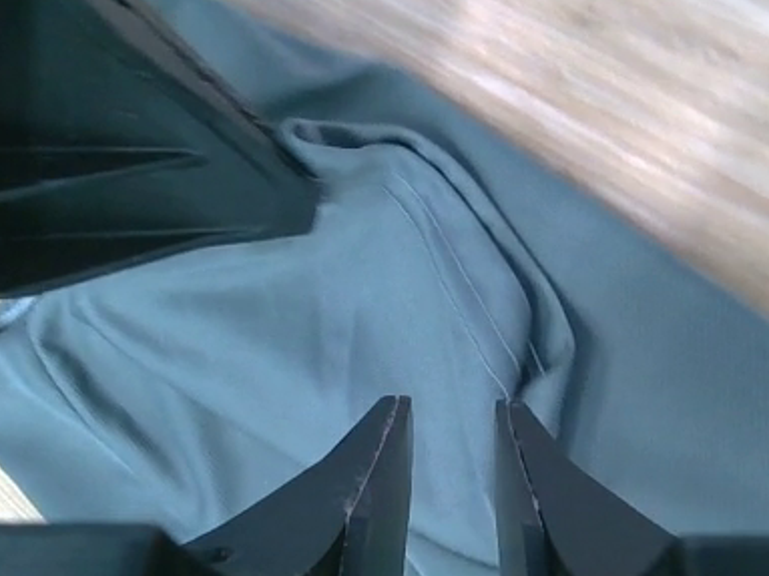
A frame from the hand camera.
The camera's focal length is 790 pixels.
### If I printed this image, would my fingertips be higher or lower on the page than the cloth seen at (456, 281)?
Lower.

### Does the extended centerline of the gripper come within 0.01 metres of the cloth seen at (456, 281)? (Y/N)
N.

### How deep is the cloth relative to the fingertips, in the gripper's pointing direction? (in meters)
Approximately 0.064 metres.

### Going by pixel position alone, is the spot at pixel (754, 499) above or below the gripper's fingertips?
Below.

